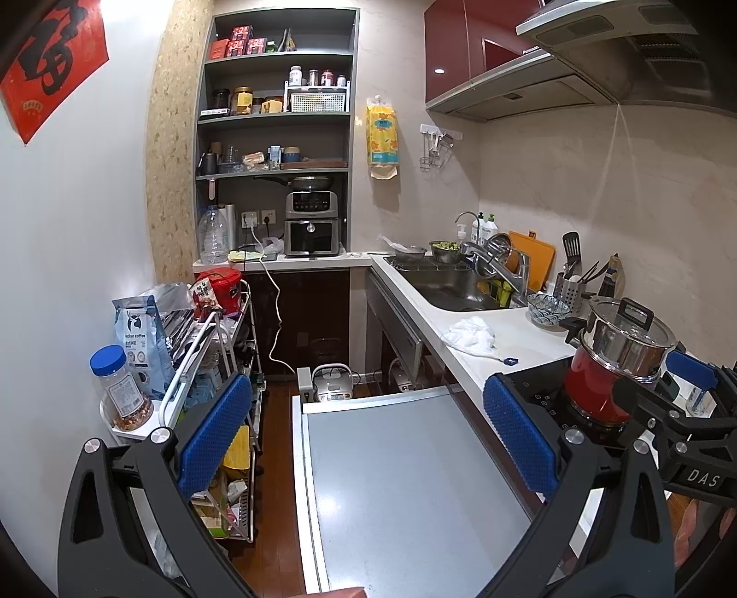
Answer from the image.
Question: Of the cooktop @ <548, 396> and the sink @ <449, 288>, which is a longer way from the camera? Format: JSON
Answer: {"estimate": "sink"}

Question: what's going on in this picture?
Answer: it's a wide-angle view of a narrow kitchen with a counter, sink and cooktop on the right, shelves at the back and a loaded cart on the left, with black and blue grippers in front.

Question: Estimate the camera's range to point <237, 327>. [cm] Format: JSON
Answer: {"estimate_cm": 101.7}

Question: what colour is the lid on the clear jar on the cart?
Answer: the jar's lid is blue.

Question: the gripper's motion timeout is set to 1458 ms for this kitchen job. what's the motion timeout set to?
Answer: 1458 ms

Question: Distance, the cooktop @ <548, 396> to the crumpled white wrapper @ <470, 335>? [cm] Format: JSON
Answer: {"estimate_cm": 25.3}

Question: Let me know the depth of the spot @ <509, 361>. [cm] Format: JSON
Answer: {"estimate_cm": 57.2}

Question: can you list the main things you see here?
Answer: there's a sink, a pot on a cooktop, a range hood, shelves with jars and boxes, an air fryer-like appliance, a cart full of packets, an orange cutting board and some black gripper parts with blue pads.

